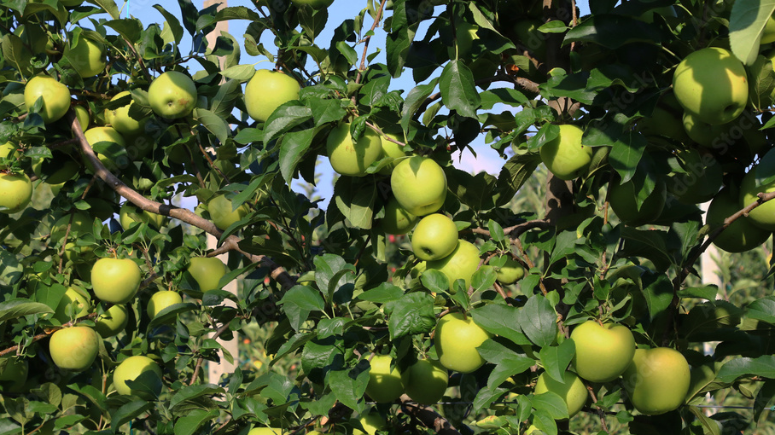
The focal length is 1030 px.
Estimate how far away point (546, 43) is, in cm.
129.3
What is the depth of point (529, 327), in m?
1.113
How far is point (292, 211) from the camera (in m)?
1.387
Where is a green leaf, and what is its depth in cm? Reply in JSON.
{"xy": [753, 368], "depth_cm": 111.2}
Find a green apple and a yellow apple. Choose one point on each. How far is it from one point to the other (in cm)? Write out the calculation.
Green apple: pixel (712, 85), depth ≈ 104.1 cm
Yellow apple: pixel (602, 350), depth ≈ 111.5 cm
Offset across the image ≈ 28.8 cm
Depth offset = 111.5 - 104.1 = 7.4 cm
Straight-line distance = √(offset across the image² + depth offset²) = √(28.8² + 7.4²) = 29.7 cm
